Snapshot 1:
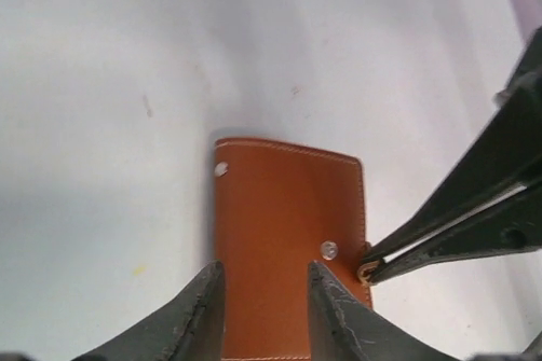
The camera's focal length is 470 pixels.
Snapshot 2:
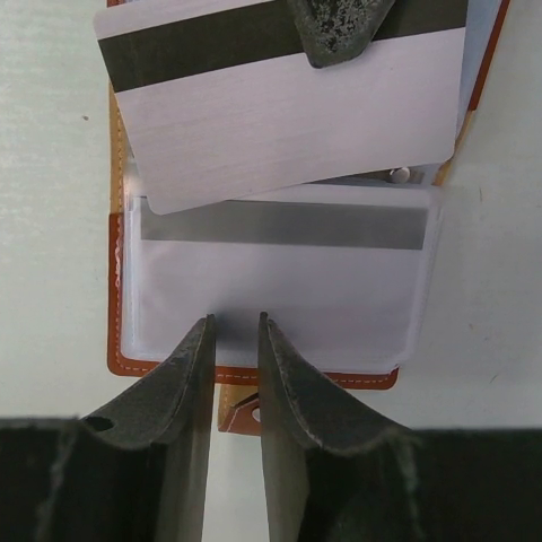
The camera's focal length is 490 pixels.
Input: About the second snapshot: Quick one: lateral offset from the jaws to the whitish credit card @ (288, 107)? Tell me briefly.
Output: It's 1.4 centimetres to the right.
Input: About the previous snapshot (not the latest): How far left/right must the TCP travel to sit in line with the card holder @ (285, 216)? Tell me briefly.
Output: Close to 0.9 centimetres to the right.
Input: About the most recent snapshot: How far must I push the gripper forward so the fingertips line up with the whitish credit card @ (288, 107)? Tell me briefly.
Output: Approx. 3.0 centimetres.
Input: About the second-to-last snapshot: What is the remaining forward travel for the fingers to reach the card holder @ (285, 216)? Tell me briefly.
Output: The card holder @ (285, 216) is 5.6 centimetres ahead.
